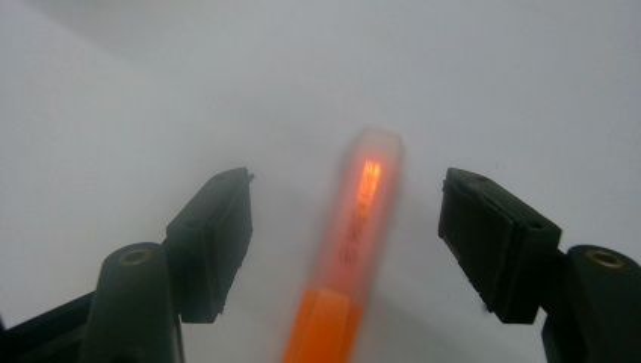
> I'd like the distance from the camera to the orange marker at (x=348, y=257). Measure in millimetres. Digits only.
132
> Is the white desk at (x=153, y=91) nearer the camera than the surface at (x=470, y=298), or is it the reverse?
surface at (x=470, y=298)
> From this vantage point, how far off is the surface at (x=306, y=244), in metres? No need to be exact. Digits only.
0.15
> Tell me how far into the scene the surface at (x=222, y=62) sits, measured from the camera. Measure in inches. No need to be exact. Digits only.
7
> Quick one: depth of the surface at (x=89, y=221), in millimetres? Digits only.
150
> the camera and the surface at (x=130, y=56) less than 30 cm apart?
Yes
